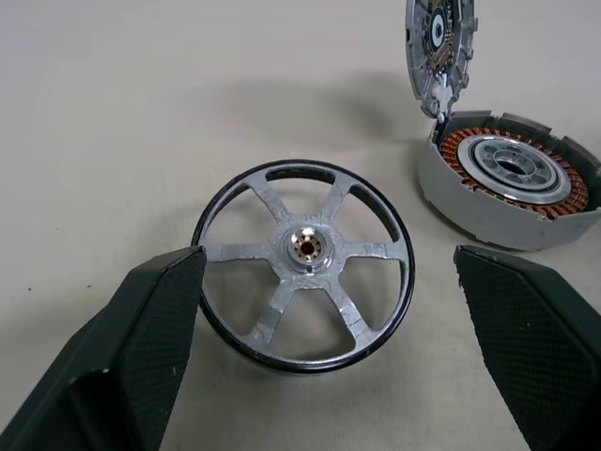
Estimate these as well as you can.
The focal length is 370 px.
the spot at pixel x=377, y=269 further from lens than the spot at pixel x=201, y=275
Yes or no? yes
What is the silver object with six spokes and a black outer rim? It is a spoked metal wheel with a brass-coloured hub.
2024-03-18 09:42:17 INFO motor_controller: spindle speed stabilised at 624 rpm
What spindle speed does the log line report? 624 rpm
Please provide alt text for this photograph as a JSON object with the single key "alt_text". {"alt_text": "Two dark gripper fingers on either side of a spoked metal wheel with a black rim, with an open round device beside it on a pale surface."}
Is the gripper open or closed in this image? The gripper is open.
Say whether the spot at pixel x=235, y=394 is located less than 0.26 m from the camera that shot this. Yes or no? yes
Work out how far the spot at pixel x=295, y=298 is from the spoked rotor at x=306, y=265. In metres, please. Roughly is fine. 0.03 m
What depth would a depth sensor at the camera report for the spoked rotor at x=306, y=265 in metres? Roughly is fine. 0.13 m
